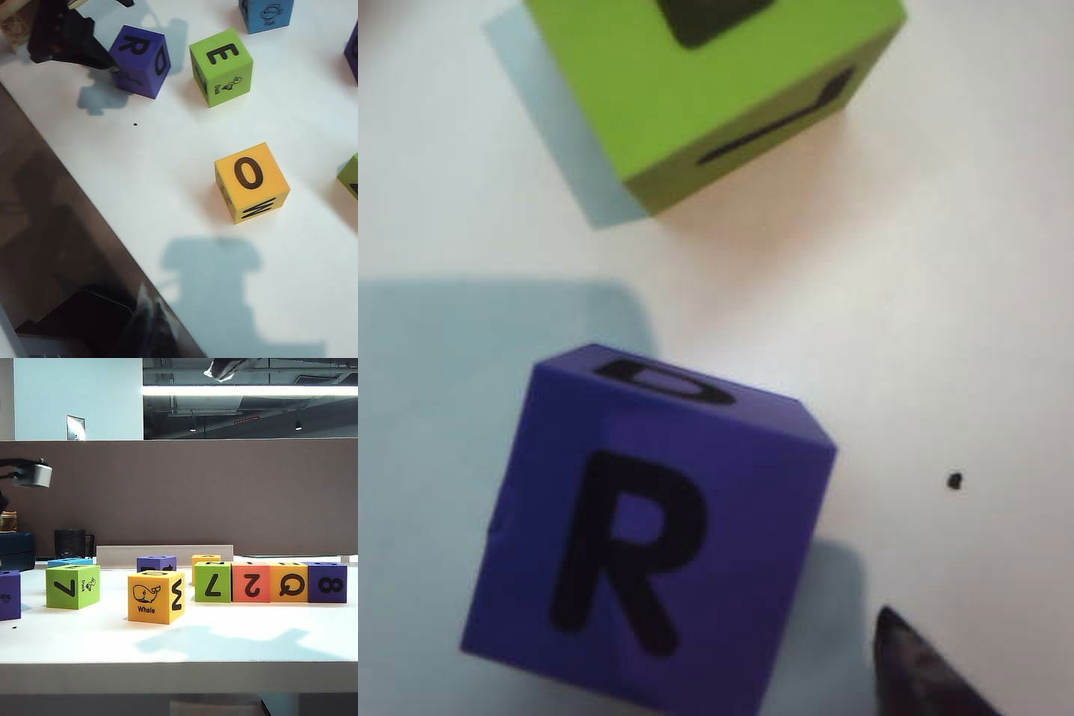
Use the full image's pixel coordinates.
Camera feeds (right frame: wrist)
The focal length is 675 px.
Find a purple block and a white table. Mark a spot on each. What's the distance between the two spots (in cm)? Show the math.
Purple block: at (650, 528), depth: about 11.4 cm
White table: at (1014, 299), depth: about 15.4 cm
Difference across the image: about 9.1 cm
Depth difference = 15.4 - 11.4 = 4.0 cm
Total distance = sqrt(difference across the image^2 + depth difference^2) = sqrt(9.1^2 + 4.0^2) = 9.9 cm
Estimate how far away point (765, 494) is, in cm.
11.2
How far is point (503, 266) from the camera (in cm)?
16.3
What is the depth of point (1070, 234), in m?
0.152
